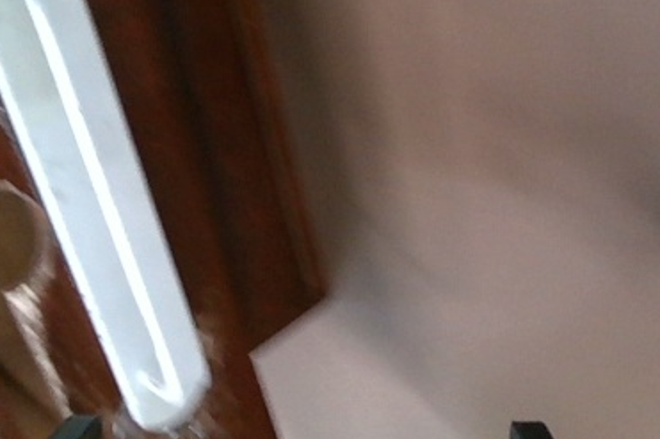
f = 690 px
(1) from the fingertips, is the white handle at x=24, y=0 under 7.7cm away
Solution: no
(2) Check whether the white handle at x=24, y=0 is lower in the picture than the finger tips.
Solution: no
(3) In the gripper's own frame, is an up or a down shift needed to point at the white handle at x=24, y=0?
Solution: up
